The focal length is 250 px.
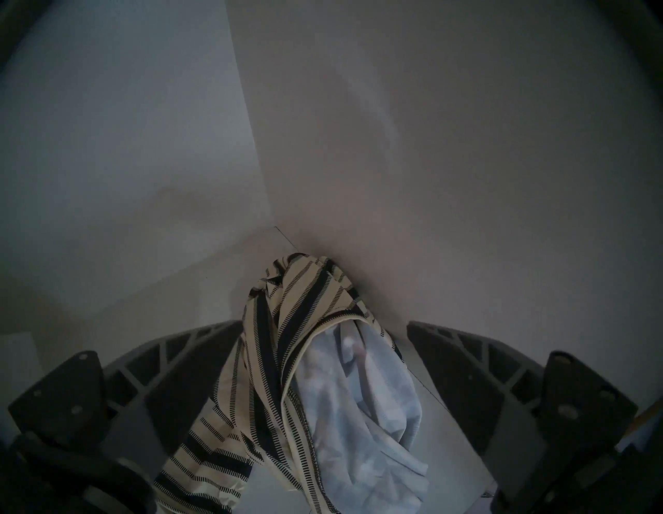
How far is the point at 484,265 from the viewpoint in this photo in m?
0.15

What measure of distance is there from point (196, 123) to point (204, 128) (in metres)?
0.01

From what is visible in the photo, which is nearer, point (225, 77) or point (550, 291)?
point (550, 291)

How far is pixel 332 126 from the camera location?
0.715 feet

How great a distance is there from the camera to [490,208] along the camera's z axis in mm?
134

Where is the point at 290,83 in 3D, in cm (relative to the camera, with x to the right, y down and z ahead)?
(-3.7, -17.2, 23.7)

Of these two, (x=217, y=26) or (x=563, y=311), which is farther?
(x=217, y=26)

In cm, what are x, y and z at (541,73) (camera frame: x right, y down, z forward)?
(8.9, -7.5, 8.0)

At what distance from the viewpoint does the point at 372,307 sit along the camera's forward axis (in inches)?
12.29

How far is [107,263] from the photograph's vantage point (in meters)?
0.36

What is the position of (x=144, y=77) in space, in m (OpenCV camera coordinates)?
(-0.229, -0.222, 0.261)

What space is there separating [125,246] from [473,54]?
0.48m

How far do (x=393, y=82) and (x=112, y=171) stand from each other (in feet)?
1.21

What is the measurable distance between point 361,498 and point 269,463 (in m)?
0.09

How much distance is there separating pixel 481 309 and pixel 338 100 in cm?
19.5

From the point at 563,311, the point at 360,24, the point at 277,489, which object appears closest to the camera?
the point at 563,311

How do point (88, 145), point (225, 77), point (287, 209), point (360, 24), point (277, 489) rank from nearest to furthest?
point (360, 24) < point (277, 489) < point (88, 145) < point (225, 77) < point (287, 209)

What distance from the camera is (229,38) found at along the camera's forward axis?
290mm

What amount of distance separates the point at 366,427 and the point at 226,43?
0.47 metres

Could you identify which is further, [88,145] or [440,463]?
[88,145]

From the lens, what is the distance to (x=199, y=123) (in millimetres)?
335

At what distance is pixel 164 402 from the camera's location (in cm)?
6.0

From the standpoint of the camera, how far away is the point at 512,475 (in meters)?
0.05
